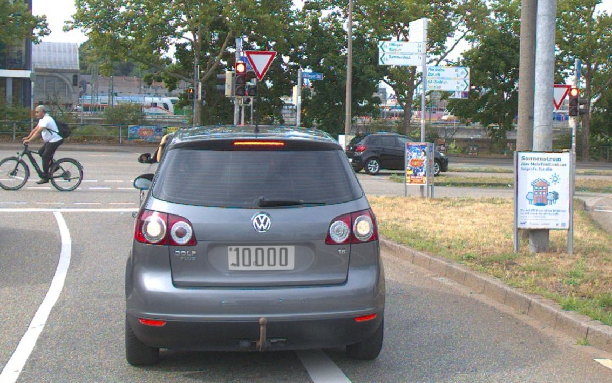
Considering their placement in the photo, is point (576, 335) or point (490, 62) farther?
point (490, 62)

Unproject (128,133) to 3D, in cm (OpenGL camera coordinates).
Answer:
(-900, 282, -4447)

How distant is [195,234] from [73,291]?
3473 millimetres

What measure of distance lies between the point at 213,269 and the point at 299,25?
1640 inches

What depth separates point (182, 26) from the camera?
160 feet

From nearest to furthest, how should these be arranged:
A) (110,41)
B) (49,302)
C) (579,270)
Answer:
(49,302) → (579,270) → (110,41)

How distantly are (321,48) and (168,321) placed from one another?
41600 millimetres

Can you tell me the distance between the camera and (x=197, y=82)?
42.8 metres

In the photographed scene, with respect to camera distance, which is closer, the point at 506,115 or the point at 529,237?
the point at 529,237

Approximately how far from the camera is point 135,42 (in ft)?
145

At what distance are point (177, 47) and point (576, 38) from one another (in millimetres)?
24131

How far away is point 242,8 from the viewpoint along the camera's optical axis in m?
43.2

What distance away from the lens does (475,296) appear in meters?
8.43

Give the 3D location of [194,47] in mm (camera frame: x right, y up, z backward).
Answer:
(-5808, 7158, -45286)

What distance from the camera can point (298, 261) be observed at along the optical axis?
17.8 ft

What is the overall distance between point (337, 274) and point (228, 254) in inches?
26.9

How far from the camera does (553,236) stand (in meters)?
12.2

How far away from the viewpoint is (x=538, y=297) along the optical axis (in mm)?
7626

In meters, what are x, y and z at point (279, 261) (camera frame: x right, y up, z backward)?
(-0.17, -0.42, -5.51)

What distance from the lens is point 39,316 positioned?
732 centimetres

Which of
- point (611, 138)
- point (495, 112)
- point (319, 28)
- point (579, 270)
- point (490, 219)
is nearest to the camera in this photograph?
point (579, 270)

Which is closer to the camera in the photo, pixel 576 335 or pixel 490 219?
pixel 576 335

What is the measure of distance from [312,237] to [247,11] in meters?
37.2
